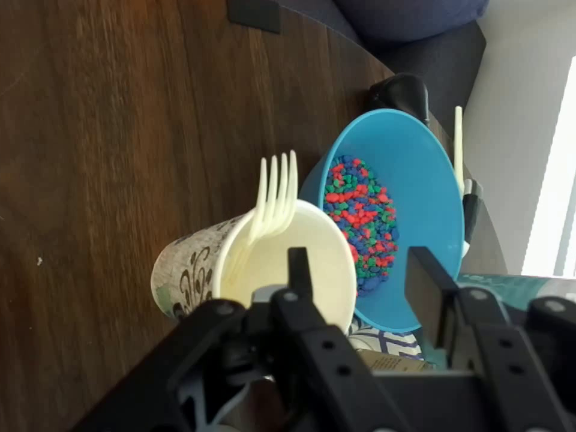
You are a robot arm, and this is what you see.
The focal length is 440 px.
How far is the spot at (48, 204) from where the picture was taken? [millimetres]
About 250 mm

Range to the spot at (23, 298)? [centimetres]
About 24.0 cm

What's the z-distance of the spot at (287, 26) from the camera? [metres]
About 0.370 m

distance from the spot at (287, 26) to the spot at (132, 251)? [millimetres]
About 225 mm

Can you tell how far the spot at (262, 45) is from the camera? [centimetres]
About 35.3 cm

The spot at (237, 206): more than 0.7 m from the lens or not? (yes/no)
No

